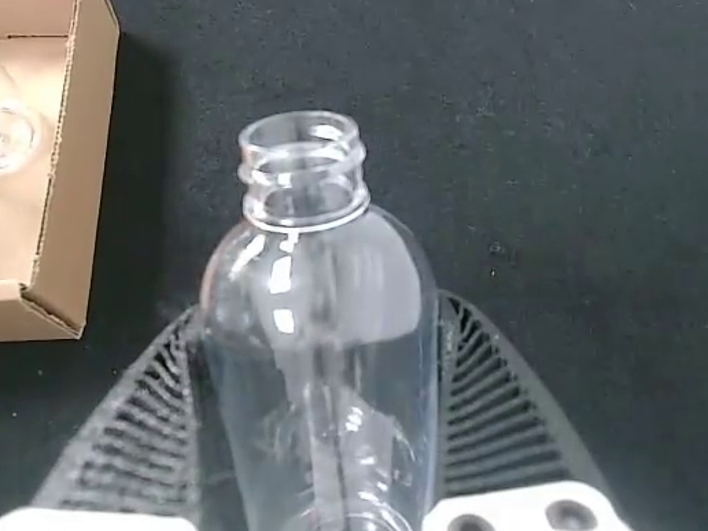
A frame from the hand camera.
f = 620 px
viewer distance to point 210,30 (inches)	11.7
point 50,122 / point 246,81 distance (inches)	3.5
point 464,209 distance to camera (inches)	10.2
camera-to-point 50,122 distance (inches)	11.0
